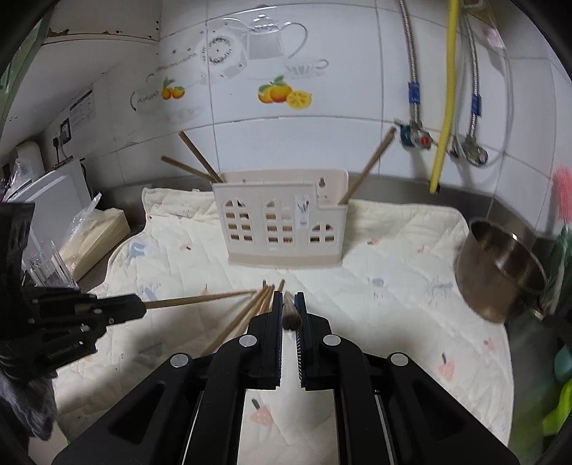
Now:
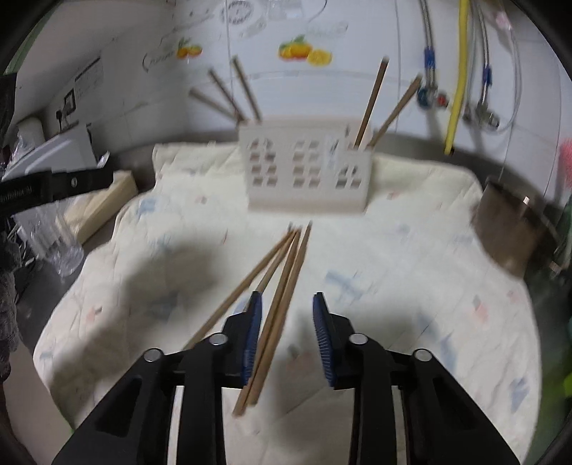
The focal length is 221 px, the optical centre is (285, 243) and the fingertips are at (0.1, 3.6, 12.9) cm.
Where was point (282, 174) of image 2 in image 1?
[256, 231]
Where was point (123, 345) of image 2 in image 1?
[117, 384]
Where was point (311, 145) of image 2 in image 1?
[283, 203]
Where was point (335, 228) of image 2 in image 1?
[307, 286]
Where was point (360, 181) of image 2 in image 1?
[334, 237]
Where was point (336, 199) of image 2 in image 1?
[311, 254]
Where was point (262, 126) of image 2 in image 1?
[236, 184]
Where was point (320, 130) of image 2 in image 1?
[291, 189]
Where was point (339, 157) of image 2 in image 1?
[311, 214]
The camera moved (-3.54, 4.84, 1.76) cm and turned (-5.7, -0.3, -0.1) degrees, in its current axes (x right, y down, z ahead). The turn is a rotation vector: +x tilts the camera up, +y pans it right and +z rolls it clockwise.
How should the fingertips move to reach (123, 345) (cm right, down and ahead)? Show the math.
Match in image 1: (117, 384)
Lens distortion: too large to triangulate
Depth by eye ≈ 17.2 cm
Right of the camera ≈ -17.5 cm
Down from the camera ≈ 11.1 cm
From the fingertips = (right, down, depth) − fingertips = (-17.5, 11.1, 17.2) − (0.1, 3.6, 12.9) = (-17.6, 7.5, 4.3) cm
Would closing now pinch that exact spot? no
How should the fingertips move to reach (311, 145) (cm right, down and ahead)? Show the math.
Match in image 1: (283, 203)
Lens distortion: too large to triangulate
Depth by eye ≈ 26.9 cm
Right of the camera ≈ 3.4 cm
Down from the camera ≈ -12.9 cm
From the fingertips = (right, down, depth) − fingertips = (3.4, -12.9, 26.9) − (0.1, 3.6, 12.9) = (3.3, -16.5, 14.0) cm
Would closing now pinch that exact spot? no
